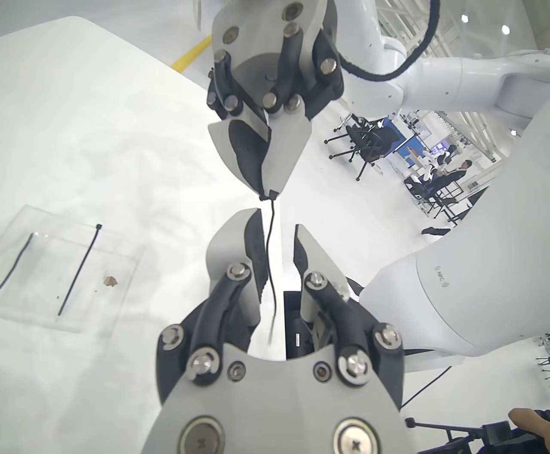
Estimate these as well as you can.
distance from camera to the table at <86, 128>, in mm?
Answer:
294 millimeters, roughly.
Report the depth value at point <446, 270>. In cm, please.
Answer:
Close to 33.8 centimeters.
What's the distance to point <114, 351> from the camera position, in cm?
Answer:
19.0 centimeters from the camera.
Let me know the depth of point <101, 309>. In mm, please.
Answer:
The depth is 202 millimeters.
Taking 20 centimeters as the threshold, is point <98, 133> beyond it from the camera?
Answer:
yep
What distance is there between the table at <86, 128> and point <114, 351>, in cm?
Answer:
Roughly 32.0 centimeters.
